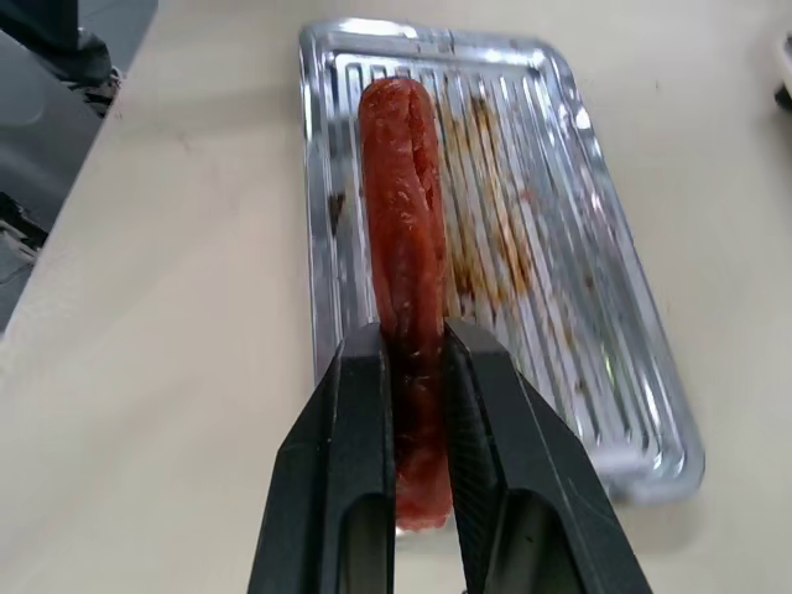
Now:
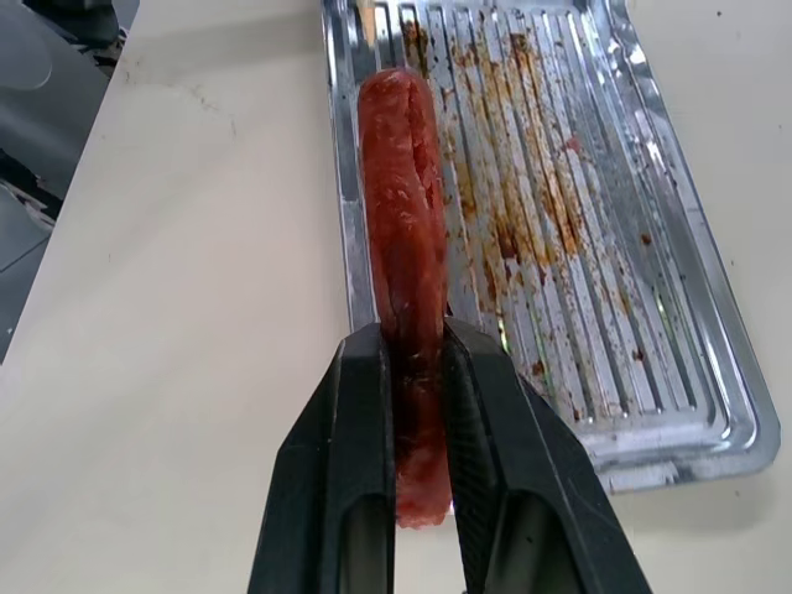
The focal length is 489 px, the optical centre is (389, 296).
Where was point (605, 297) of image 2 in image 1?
[551, 334]
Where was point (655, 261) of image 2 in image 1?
[596, 303]
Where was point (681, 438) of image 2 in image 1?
[619, 465]
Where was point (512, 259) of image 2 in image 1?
[467, 298]
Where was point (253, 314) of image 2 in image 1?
[224, 342]
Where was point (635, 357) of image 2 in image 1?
[577, 389]
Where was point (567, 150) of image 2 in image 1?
[520, 201]
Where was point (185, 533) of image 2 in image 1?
[148, 548]
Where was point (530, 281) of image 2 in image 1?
[482, 318]
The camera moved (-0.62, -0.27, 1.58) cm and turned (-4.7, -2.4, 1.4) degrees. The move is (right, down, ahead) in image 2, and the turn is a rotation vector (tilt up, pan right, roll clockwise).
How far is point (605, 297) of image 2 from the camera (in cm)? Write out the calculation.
Same point in image 1: (551, 334)
Lens distortion: small
Without the rotation = (551, 334) rotated by (4.7, 2.4, -1.4) degrees = (574, 290)
Shift in x = 574 - 605 = -31 px
Pixels from centre = 574 - 389 = 185 px
Depth = (focal length · move right - pixels from centre · move ahead) / shift = (489 · (-0.62) - 185 · 1.58) / (-31) = (-303.18 - 292.3) / (-31) = -595.48 / (-31) = 19.2 cm
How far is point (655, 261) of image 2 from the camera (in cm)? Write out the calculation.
Same point in image 1: (596, 303)
Lens distortion: small
Without the rotation = (596, 303) rotated by (4.7, 2.4, -1.4) degrees = (621, 257)
Shift in x = 621 - 655 = -34 px
Pixels from centre = 621 - 389 = 232 px
Depth = (focal length · move right - pixels from centre · move ahead) / shift = (489 · (-0.62) - 232 · 1.58) / (-34) = (-303.18 - 366.56) / (-34) = -669.74 / (-34) = 19.7 cm
